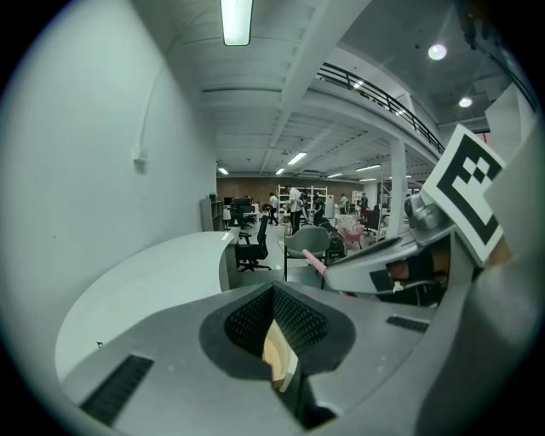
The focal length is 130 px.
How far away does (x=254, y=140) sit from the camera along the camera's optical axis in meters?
3.07

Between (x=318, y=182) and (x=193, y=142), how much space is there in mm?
4480

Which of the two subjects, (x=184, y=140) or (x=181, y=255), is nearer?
(x=181, y=255)

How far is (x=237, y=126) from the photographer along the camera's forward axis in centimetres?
233.3

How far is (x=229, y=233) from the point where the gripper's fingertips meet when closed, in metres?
0.98

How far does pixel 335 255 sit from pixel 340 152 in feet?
10.58

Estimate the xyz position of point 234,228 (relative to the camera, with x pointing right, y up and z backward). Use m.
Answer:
(-0.704, -0.162, -2.475)

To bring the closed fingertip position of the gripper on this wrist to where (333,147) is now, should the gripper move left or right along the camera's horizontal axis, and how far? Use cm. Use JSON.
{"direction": "right", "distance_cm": 191.6}

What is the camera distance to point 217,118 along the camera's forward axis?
6.462 ft

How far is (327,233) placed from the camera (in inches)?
46.68

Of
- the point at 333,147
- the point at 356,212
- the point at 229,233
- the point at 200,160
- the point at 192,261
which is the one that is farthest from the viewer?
the point at 356,212

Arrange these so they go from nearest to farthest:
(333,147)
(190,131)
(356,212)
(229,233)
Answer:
1. (229,233)
2. (190,131)
3. (333,147)
4. (356,212)

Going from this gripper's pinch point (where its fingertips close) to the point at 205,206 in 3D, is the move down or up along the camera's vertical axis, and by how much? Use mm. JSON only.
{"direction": "up", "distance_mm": 239}

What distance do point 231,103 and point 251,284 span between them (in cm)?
246.5

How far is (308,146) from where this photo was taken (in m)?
3.42

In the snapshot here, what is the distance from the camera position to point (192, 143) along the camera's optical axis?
1256 millimetres

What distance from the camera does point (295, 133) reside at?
271.7cm

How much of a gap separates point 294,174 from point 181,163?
13.924ft

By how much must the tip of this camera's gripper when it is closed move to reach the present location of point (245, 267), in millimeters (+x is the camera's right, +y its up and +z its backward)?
(-437, -768, -2026)

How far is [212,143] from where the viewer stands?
1990 mm

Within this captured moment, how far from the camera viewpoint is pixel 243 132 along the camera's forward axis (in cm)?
259.8

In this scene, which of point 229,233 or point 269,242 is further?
point 269,242

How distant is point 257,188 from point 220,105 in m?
3.42

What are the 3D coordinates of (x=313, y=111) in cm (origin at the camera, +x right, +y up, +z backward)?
(66.9, 168.0, -159.0)

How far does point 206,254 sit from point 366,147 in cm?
464.0

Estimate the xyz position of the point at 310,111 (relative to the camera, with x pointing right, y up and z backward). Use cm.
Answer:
(61.2, 168.1, -158.1)
